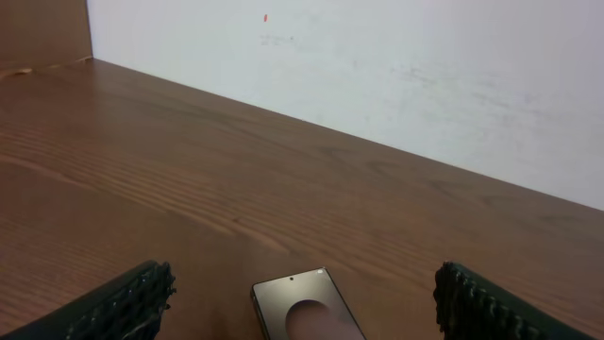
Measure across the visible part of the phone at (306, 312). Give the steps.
Real span ~ 7.7 cm
Endpoints: (260, 323), (345, 303)
Apparent span = sqrt((345 - 260)**2 + (323 - 303)**2) = 87 px
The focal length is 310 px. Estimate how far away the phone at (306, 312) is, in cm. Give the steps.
Distance = focal length * real span / apparent span = 310 * 7.7 / 87 = 27.4 cm
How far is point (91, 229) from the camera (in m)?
0.286
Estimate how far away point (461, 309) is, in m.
0.083
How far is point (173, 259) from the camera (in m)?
0.281
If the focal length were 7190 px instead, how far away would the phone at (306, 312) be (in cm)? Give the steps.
Distance = focal length * real span / apparent span = 7190 * 7.7 / 87 = 636.4 cm
